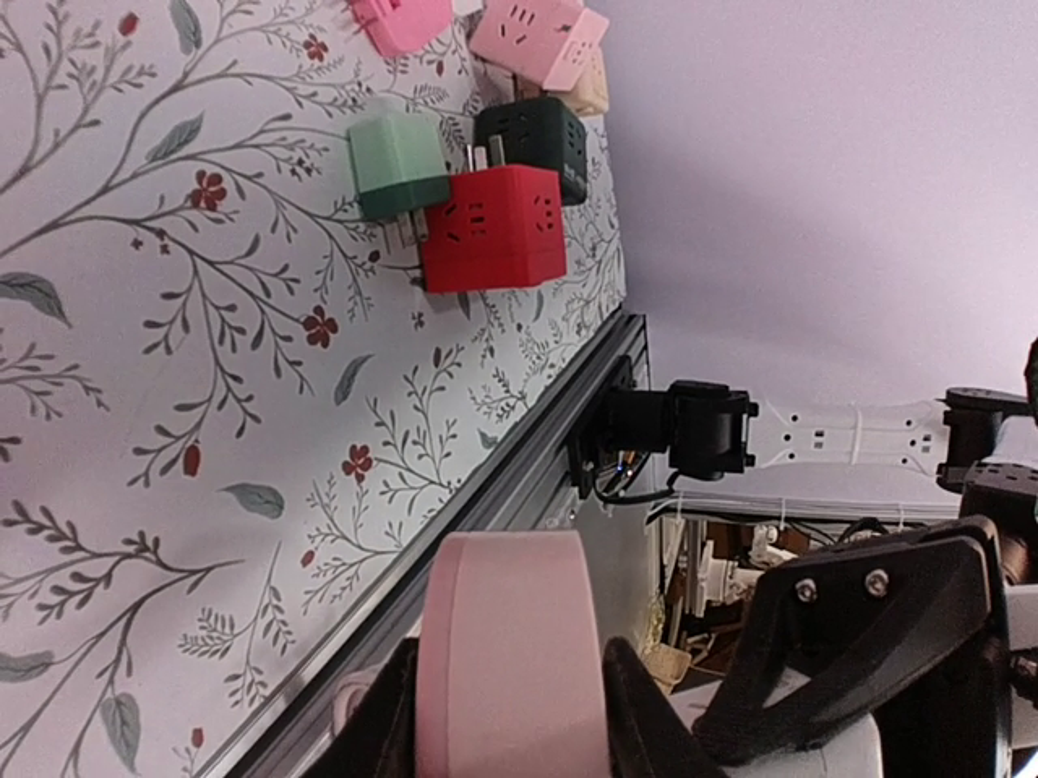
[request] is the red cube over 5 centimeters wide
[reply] Yes.
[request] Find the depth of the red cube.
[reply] I'd say 25.5 centimeters.
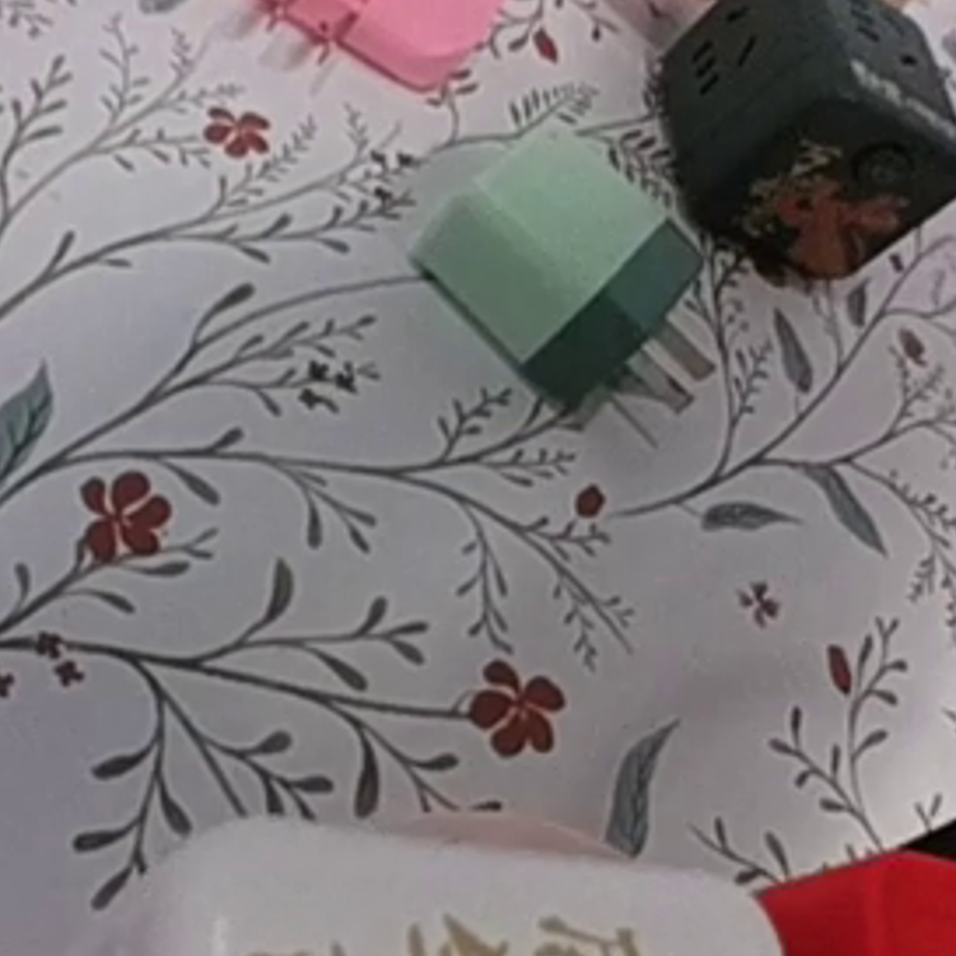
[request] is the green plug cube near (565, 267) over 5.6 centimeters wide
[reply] No.
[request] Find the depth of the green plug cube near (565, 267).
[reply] I'd say 21.0 centimeters.
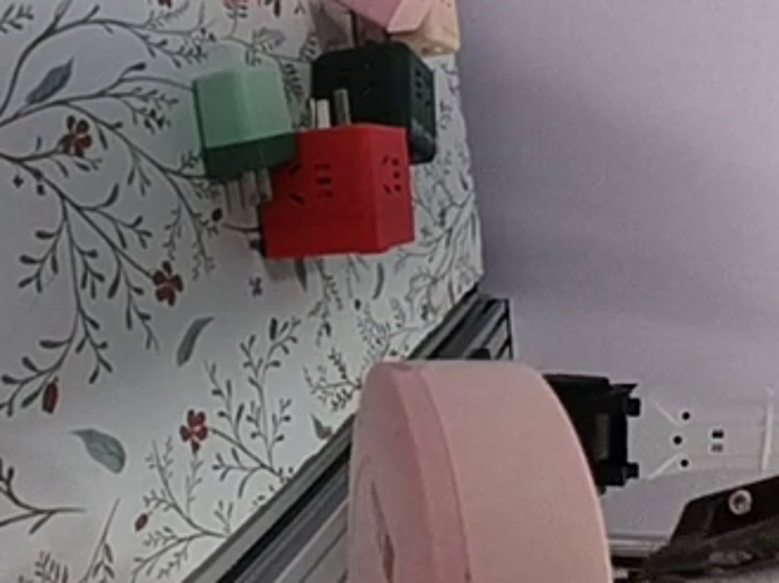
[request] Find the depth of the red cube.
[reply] I'd say 36.8 centimeters.
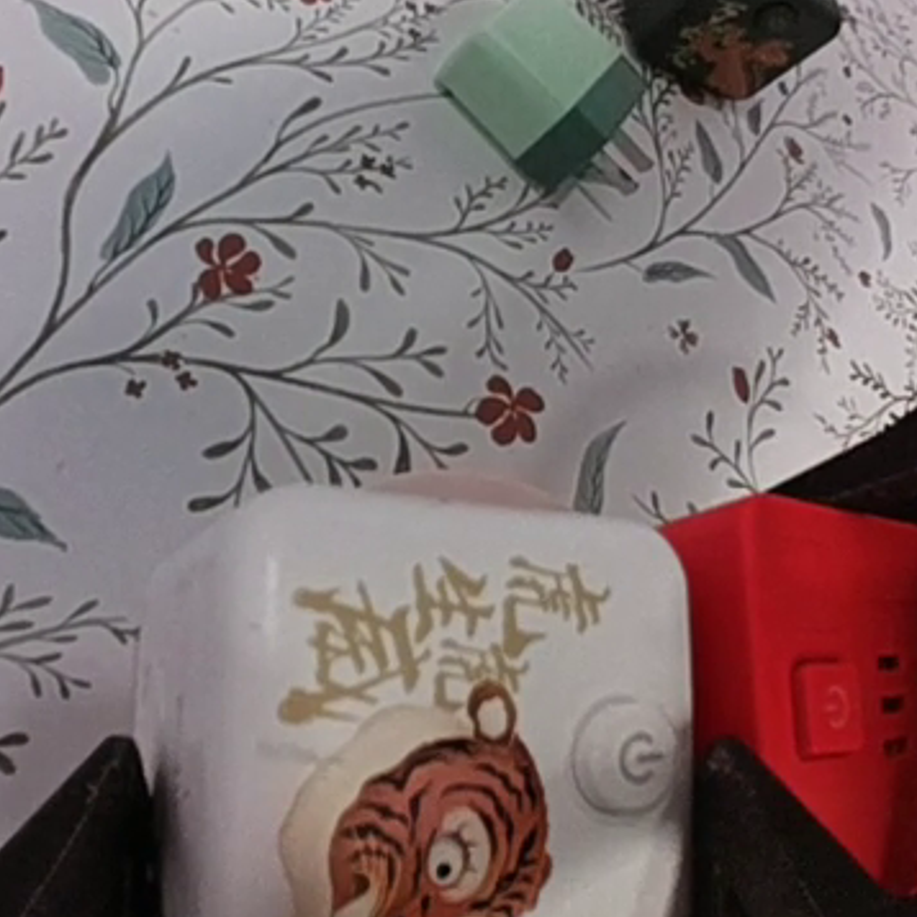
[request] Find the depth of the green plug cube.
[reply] I'd say 21.2 centimeters.
